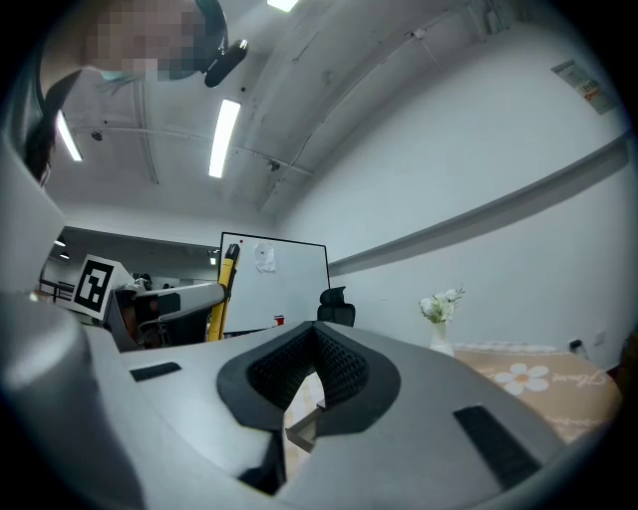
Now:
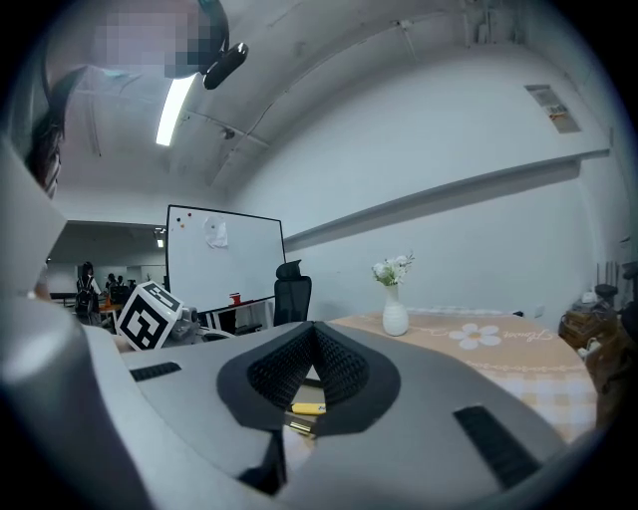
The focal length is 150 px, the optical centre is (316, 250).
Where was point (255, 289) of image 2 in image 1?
[299, 313]
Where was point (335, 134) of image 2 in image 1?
[374, 159]
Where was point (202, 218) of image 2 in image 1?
[253, 245]
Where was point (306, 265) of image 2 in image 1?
[350, 292]
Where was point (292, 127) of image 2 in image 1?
[332, 155]
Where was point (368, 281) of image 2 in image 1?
[413, 313]
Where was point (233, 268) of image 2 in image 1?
[279, 292]
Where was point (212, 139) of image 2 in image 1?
[260, 172]
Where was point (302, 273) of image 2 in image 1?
[346, 300]
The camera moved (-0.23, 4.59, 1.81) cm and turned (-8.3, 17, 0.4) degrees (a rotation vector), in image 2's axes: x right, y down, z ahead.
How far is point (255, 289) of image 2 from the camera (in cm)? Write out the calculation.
Match in image 1: (299, 313)
Lens distortion: small
With the camera's turn undone = (299, 313) rotated by (8.3, -17, -0.4) degrees = (253, 293)
Disparity in y = 293 - 289 = 4 px, too small to triangulate
Depth by eye ≈ 140.6 cm
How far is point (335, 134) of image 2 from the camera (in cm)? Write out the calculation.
Match in image 1: (374, 159)
Lens distortion: too large to triangulate
Depth by eye ≈ 135.4 cm
